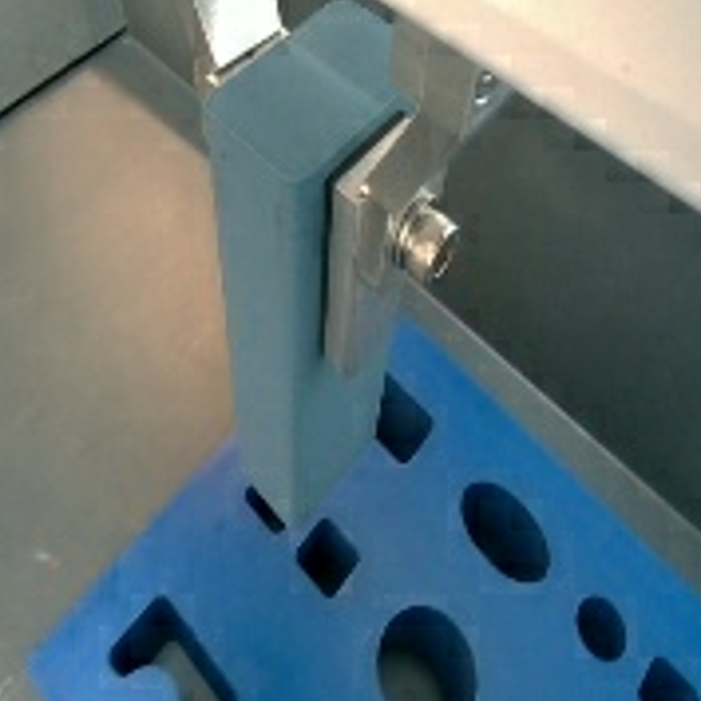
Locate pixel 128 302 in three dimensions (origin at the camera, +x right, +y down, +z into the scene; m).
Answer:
(-0.144, -0.023, 0.389)

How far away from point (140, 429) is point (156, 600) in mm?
109

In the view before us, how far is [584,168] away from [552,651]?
0.19m

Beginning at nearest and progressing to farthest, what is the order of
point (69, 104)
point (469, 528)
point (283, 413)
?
point (283, 413)
point (469, 528)
point (69, 104)

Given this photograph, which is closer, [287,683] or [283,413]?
[283,413]

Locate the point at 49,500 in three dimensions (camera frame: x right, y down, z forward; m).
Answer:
(-0.166, 0.062, 0.321)

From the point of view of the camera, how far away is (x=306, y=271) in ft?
0.42

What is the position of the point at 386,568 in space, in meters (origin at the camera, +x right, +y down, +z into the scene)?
(0.016, 0.075, 0.281)

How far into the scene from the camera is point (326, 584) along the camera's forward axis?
0.32 m

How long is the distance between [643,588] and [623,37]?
10.74 inches

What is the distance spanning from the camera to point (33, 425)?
0.34 m

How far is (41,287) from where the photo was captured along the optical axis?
0.39 metres

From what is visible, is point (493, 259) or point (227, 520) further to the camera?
point (493, 259)

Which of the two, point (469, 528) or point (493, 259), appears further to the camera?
point (493, 259)

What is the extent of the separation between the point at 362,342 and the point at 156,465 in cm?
23.6

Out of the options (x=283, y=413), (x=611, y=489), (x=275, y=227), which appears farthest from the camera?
(x=611, y=489)

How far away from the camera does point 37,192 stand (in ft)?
1.38

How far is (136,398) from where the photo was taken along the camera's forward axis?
359 mm

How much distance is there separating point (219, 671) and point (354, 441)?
116mm

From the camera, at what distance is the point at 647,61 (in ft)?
0.23

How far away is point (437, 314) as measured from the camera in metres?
0.42

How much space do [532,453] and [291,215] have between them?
0.24 metres

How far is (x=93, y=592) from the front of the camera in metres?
0.25
